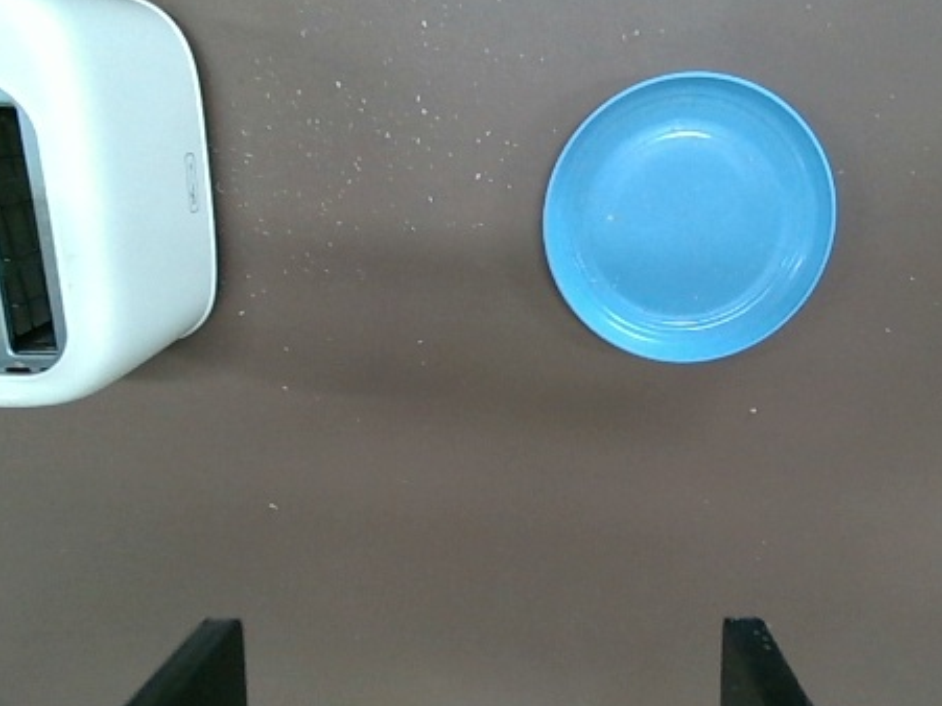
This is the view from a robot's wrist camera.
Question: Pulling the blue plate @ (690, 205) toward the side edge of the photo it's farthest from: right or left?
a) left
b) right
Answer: a)

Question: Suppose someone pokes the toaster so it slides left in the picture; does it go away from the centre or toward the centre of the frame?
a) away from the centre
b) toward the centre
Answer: a)

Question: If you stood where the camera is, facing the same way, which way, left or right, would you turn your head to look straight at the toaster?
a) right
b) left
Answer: b)

